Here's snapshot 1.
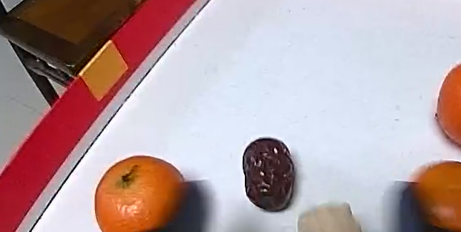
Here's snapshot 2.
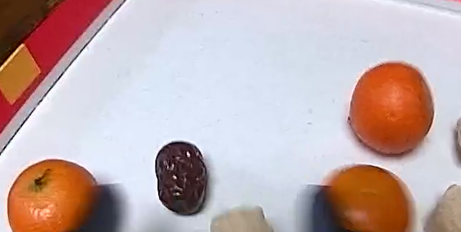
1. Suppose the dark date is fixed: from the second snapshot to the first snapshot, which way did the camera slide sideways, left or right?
left
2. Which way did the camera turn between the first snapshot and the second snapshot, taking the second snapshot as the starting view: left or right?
left
